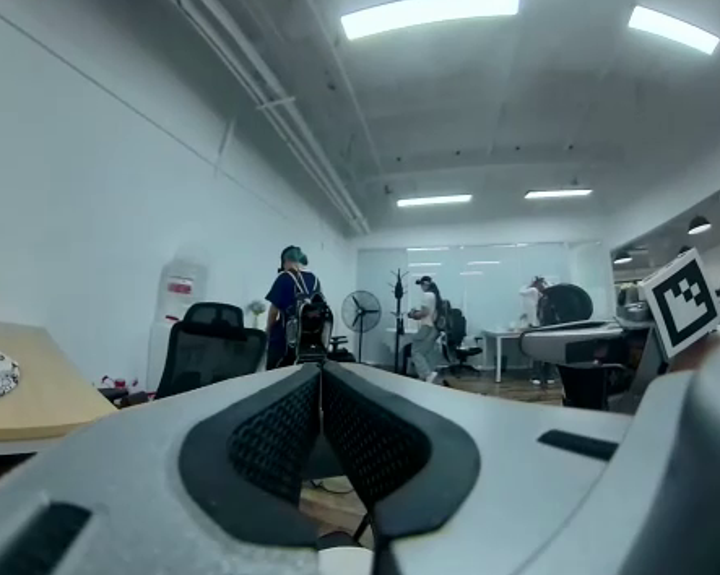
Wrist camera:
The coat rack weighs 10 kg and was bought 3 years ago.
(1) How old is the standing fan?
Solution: Can't tell from the photo.
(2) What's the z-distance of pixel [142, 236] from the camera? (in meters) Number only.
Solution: 1.15
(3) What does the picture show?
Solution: A wide-angle view past a gripper's jaws into a white-walled office, with people standing in the background, office chairs, desks and a large fan.
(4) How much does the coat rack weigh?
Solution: The coat rack weighs 10 kg.
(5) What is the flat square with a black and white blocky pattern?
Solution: It is a printed fiducial marker, like an ArUco tag.
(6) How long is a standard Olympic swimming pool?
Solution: An Olympic swimming pool is 50 metres long.
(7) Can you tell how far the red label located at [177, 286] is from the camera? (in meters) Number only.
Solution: 1.29
